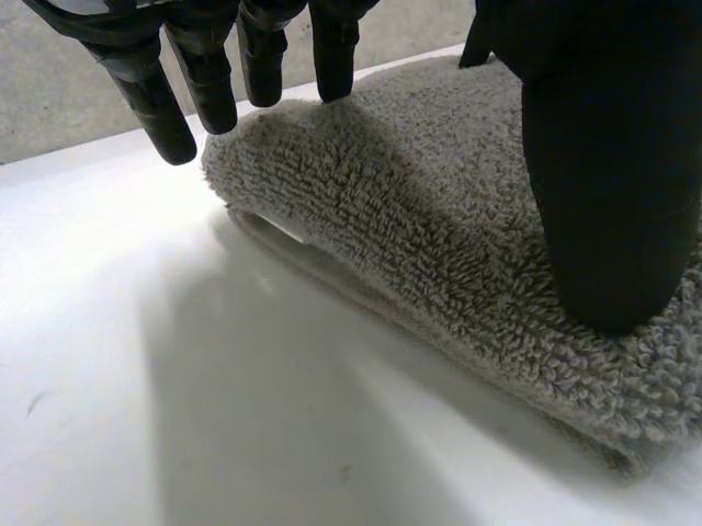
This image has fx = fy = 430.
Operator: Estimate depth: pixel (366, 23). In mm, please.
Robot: The camera is 679 millimeters from pixel (366, 23).
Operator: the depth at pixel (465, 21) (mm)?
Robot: Somewhere near 766 millimeters.
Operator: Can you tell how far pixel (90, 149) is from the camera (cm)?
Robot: That's 53.3 centimeters.
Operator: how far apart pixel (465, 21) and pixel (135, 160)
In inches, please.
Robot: 24.5 inches
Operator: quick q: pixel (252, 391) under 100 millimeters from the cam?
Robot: no
